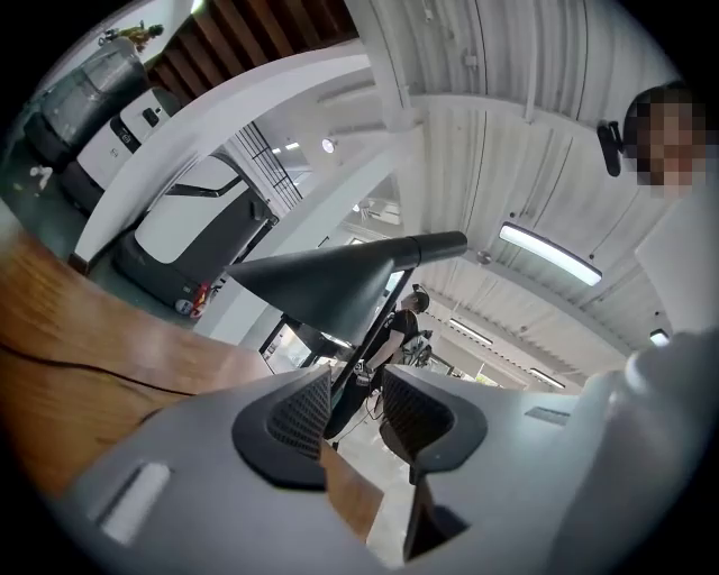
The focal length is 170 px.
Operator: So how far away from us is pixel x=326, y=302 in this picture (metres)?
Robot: 0.140 m
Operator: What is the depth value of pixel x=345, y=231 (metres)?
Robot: 8.208 m
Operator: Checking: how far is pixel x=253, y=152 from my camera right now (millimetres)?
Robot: 4364 mm
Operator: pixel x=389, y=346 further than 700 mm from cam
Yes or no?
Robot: yes
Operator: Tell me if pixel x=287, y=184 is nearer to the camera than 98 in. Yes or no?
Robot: no
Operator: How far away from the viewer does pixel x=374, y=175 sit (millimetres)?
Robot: 1174 mm
